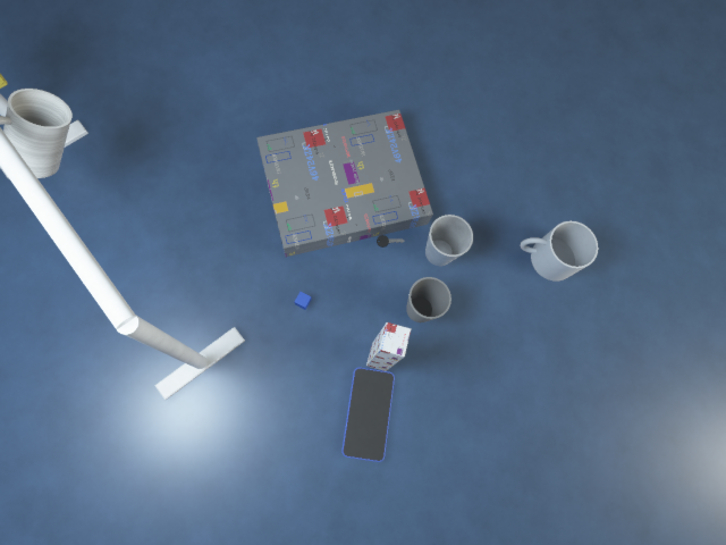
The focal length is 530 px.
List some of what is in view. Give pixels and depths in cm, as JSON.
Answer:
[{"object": "mug", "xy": [567, 249], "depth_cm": 102.5}, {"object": "cup", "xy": [428, 300], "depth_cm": 97.3}, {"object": "phone", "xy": [368, 414], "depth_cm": 90.6}, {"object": "box", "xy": [343, 182], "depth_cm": 97.1}]

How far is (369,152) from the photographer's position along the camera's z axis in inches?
39.05

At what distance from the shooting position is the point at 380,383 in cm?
92.2

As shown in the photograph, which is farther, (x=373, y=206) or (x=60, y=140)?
(x=373, y=206)

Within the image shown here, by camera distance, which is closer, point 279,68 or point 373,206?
point 373,206

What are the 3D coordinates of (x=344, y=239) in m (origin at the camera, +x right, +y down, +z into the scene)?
(-0.034, -0.061, 0.968)

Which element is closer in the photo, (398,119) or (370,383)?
(370,383)

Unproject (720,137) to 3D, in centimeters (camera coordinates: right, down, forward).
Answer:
(75.8, -28.5, 112.9)

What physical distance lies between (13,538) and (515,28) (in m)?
1.326

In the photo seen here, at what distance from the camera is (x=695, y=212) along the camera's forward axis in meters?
1.075

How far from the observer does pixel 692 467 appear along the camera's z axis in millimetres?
935

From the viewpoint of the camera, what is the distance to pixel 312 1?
1.138 meters

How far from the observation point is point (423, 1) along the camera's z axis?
1162 millimetres

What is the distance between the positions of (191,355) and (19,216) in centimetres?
45.7

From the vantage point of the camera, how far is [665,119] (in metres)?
1.130

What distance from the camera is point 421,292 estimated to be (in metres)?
0.951

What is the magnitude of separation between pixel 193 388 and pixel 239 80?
1.996ft

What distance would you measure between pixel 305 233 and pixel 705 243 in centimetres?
78.8
